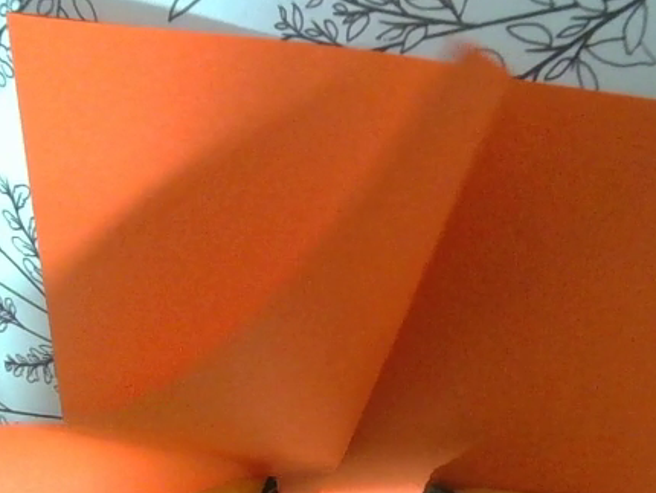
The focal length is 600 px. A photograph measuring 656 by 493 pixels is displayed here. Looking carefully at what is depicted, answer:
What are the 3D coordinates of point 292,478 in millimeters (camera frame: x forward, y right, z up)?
(92, -6, -36)

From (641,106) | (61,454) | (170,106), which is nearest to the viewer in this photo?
(641,106)

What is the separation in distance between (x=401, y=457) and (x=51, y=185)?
0.07 m

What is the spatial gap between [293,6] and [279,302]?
37 mm

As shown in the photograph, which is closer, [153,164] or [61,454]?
[153,164]

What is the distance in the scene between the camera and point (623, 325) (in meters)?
0.07

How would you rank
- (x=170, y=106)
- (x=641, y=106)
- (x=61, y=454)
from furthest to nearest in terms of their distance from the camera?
(x=61, y=454)
(x=170, y=106)
(x=641, y=106)

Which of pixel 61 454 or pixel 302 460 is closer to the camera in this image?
pixel 302 460

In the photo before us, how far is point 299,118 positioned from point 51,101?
3.9 centimetres

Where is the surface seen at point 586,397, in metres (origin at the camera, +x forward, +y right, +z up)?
(0.070, 0.032, -0.018)

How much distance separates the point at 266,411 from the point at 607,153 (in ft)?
0.19

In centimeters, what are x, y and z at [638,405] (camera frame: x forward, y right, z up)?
(6.8, 3.7, -1.9)

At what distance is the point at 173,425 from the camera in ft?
0.32

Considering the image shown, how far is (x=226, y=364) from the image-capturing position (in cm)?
8.9

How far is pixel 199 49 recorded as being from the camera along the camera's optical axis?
7.6cm

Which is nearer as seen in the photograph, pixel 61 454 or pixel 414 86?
pixel 414 86

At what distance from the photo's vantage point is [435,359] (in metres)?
0.08

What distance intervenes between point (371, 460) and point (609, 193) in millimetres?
50

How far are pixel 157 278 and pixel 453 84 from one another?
0.05 metres

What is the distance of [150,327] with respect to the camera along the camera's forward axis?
93mm

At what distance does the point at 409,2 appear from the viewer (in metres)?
0.07

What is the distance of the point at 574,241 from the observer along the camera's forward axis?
0.06m

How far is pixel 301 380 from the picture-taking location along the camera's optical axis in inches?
3.33
